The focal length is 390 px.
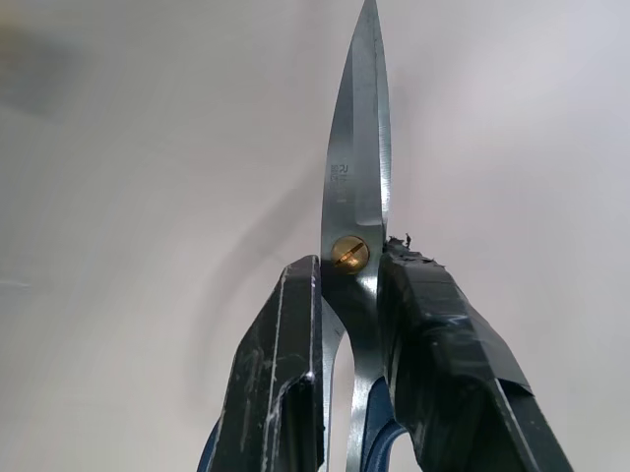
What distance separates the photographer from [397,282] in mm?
77

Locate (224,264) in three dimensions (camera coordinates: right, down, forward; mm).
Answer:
(-32, 11, 147)

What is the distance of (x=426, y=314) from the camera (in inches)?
2.59

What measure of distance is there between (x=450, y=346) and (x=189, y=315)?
0.109m

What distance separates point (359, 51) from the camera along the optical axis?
9.1cm

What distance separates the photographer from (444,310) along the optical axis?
6.6cm

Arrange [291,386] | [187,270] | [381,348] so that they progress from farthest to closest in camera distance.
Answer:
[187,270], [381,348], [291,386]

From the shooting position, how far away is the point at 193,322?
0.482ft

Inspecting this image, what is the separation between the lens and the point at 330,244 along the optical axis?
3.68 inches

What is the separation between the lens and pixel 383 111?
9.0 centimetres

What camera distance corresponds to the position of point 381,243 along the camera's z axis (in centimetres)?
9.1

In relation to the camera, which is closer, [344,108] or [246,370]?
[246,370]

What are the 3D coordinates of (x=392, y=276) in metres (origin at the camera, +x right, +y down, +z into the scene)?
(0.017, 0.008, 0.079)

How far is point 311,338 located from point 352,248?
0.033 m

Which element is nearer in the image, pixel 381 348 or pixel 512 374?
pixel 512 374

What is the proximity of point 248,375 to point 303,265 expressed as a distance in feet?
0.105

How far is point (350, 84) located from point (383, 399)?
2.86 inches

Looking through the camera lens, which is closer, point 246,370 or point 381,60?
point 246,370

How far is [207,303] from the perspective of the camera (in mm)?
147

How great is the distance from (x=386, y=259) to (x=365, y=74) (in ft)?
0.143

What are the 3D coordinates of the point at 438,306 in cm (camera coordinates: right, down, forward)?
(2.3, 1.2, 6.7)

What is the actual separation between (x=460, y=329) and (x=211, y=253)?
4.10 inches

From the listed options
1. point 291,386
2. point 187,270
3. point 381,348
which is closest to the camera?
point 291,386
